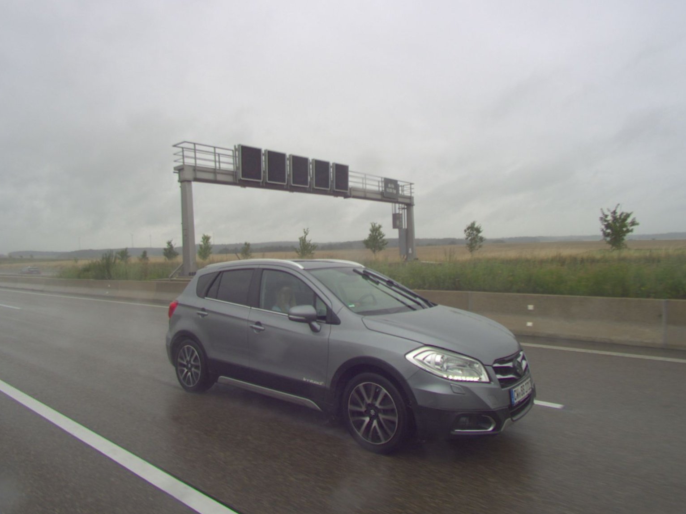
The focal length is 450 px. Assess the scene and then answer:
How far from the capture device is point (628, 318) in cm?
862

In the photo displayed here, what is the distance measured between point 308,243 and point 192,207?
30338 millimetres

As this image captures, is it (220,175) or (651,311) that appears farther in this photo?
(220,175)

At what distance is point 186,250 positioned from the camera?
18929mm

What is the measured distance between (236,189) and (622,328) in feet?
55.9

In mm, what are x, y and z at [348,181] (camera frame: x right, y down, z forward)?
(309, -4473, 27444)

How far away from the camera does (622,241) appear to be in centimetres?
3068

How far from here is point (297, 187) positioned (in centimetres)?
2404

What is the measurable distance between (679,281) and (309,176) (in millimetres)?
18453

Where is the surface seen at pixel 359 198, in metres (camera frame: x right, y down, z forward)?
(1.01, -3.70, 29.22)

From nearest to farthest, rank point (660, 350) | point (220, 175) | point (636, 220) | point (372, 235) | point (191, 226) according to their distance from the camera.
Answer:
point (660, 350) → point (191, 226) → point (220, 175) → point (636, 220) → point (372, 235)

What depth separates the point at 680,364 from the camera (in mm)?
8083

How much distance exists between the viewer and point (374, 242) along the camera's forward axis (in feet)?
142

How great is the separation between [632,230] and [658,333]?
2722 centimetres

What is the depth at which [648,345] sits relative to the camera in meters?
8.28

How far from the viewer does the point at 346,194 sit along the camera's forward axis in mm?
27625

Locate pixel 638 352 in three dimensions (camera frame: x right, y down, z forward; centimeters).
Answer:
(526, 167, 837)

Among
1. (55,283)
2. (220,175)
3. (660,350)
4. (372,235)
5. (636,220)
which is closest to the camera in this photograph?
(660,350)

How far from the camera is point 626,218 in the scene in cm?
3049

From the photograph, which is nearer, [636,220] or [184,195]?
[184,195]

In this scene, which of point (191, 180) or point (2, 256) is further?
point (191, 180)

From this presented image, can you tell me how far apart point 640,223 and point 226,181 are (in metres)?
27.3

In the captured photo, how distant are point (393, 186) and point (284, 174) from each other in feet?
36.7
